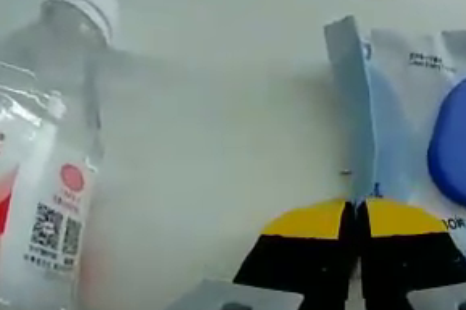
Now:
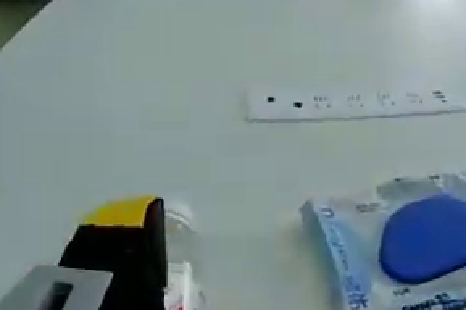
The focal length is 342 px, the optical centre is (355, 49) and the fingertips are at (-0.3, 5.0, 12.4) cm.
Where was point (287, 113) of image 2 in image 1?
out of view
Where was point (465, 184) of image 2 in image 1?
out of view
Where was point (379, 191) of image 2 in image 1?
[446, 41]
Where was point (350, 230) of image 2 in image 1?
[392, 91]
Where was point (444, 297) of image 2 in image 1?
out of view
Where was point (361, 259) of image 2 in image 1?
[401, 147]
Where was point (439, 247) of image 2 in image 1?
out of view
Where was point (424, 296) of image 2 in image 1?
out of view
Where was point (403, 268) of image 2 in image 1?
[462, 180]
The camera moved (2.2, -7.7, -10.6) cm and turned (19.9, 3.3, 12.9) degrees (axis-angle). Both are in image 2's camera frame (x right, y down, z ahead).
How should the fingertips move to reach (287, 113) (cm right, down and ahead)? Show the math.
In image 1: out of view, so can't triangulate
Estimated depth ≈ 37.7 cm
Right of the camera ≈ -7.6 cm
Down from the camera ≈ 7.2 cm
Offset = (right, down, depth) - fingertips = (-7.6, 7.2, 37.7) - (-0.3, 5.0, 12.4) = (-7.3, 2.2, 25.3) cm
Between the fingers? no
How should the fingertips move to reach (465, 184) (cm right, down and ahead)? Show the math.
In image 1: out of view, so can't triangulate
Estimated depth ≈ 30.0 cm
Right of the camera ≈ 10.6 cm
Down from the camera ≈ 13.0 cm
Offset = (right, down, depth) - fingertips = (10.6, 13.0, 30.0) - (-0.3, 5.0, 12.4) = (10.9, 8.0, 17.6) cm
Between the fingers? no
